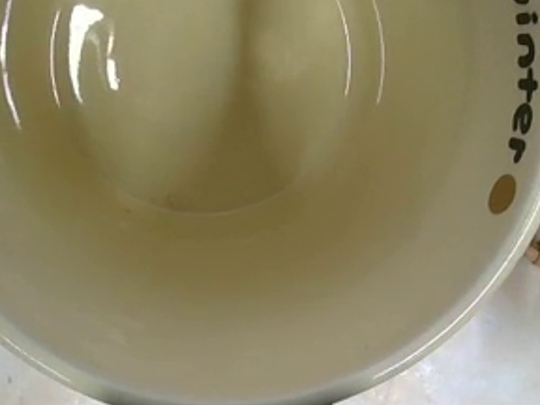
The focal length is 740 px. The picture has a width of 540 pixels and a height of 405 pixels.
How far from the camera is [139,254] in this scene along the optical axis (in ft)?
0.415

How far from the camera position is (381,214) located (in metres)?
0.121

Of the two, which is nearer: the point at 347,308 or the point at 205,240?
the point at 347,308

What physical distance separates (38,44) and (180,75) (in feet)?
0.087

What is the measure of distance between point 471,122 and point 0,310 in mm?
71

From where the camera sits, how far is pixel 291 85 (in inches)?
5.61

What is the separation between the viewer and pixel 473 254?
0.329ft

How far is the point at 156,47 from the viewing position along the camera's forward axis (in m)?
0.140

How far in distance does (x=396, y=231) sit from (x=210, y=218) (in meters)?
0.042

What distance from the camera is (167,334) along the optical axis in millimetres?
107

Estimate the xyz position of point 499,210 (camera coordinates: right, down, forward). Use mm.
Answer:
(31, 1, 100)

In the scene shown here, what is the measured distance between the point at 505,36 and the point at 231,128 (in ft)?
0.187

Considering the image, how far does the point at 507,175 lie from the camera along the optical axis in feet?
0.332

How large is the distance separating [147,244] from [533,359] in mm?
135

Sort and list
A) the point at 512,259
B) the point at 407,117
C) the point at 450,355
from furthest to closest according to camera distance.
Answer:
the point at 450,355 → the point at 407,117 → the point at 512,259

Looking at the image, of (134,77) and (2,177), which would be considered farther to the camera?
(134,77)

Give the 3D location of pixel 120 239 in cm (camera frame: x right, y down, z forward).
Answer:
(-2.6, 0.7, 12.8)

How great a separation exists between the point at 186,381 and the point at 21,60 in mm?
63

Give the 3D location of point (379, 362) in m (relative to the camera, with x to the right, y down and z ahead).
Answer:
(0.015, 0.021, 0.096)

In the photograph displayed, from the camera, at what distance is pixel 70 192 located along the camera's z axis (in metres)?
0.129

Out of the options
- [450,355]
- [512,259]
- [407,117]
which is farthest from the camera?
[450,355]

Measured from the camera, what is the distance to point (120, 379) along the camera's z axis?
94mm

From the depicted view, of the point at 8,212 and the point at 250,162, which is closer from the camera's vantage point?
the point at 8,212
